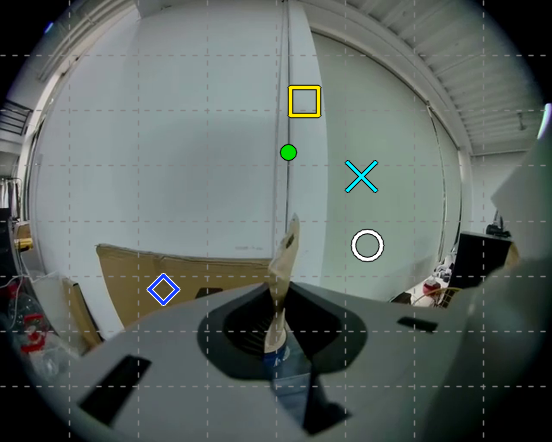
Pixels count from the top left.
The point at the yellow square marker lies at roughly 27.7 centimeters from the camera.
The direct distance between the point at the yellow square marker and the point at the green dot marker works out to 16.6 centimeters.
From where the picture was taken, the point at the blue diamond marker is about 24.9 centimeters away.
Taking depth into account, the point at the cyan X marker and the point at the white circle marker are 34.9 centimeters apart.
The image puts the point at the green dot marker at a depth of 29.5 centimeters.
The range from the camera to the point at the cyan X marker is 54.2 centimeters.
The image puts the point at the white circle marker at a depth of 58.6 centimeters.
